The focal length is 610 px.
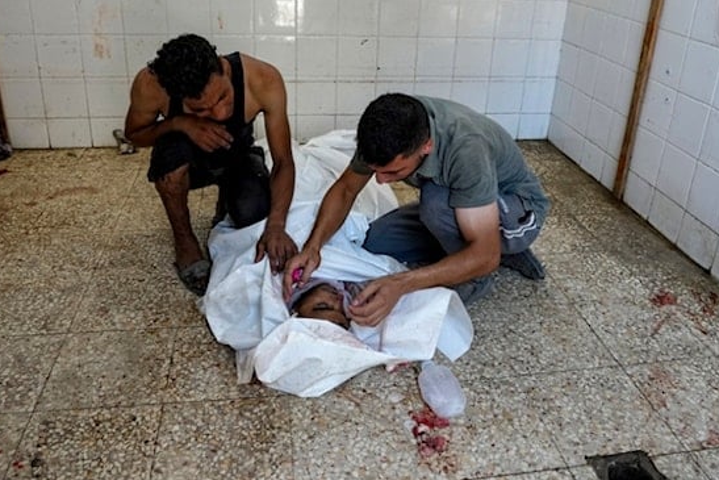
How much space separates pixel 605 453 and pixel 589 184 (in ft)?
5.03

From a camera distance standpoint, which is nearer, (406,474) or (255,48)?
(406,474)

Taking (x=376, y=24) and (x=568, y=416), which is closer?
(x=568, y=416)

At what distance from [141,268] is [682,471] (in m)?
1.57

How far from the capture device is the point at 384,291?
4.90 feet

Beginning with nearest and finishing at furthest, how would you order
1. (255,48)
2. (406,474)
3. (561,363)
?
(406,474)
(561,363)
(255,48)

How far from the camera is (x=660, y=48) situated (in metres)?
2.17

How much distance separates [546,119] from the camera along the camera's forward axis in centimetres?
310

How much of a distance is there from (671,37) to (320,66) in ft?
4.84

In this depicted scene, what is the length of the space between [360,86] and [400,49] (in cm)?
26

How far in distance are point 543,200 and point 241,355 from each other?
940mm

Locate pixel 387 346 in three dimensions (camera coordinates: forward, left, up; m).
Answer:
(1.56, -0.07, -0.26)

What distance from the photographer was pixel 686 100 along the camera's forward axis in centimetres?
207

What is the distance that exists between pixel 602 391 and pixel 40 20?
256 cm

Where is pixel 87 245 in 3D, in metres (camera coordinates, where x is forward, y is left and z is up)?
(2.11, 0.92, -0.01)

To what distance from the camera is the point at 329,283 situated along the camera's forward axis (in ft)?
5.40

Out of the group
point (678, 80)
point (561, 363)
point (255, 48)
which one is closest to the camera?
point (561, 363)

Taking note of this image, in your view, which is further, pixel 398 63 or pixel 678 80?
pixel 398 63

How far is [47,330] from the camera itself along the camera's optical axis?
1.71 m

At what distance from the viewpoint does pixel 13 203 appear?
2363 millimetres

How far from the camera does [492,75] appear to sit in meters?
2.94

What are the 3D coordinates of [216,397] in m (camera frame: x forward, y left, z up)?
(1.51, 0.34, -0.36)

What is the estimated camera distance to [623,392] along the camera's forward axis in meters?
1.56
